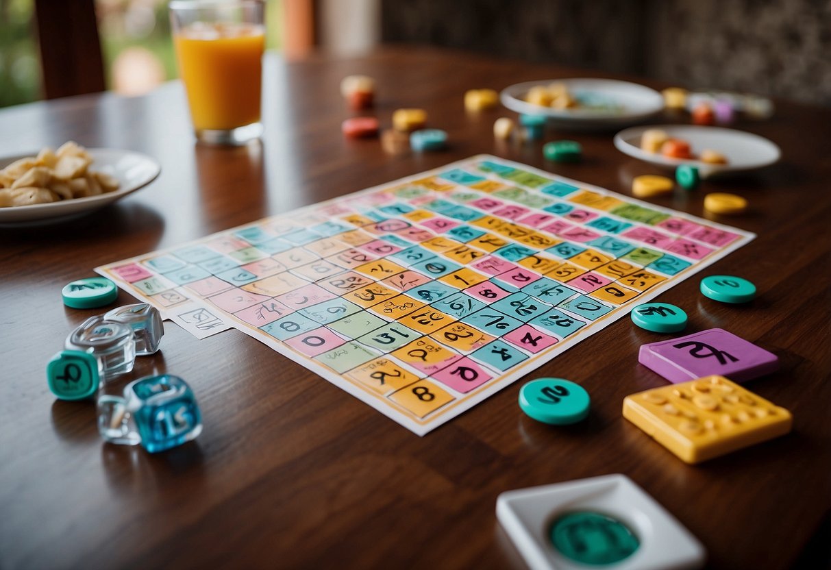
Guess how far the white ceramic plate at column 699, row 141 is from the lens. Report lengths in centimetres. Answer: Approximately 83.3 centimetres
Please estimate how far the colorful bingo card at column 430, row 280 lies from the blue plastic die at column 164, row 411. Report lengths in centimetres. Answer: Approximately 18.4 centimetres
how much deeper in the frame is the colorful bingo card at column 430, row 280 than the round game piece at column 592, row 538
Report lengths in centimetres. Answer: Approximately 18.0 centimetres
camera to the blue plastic die distance pls
Report lengths in centimetres. Answer: Approximately 44.5 centimetres
Tell me if the teal circular marker with symbol at column 554, row 401 is beyond 60 centimetres from the camera. Yes or no? Answer: No
does the spot at column 653, row 268 sit closer to the lens than the spot at column 390, row 360 does
Yes or no? Answer: No
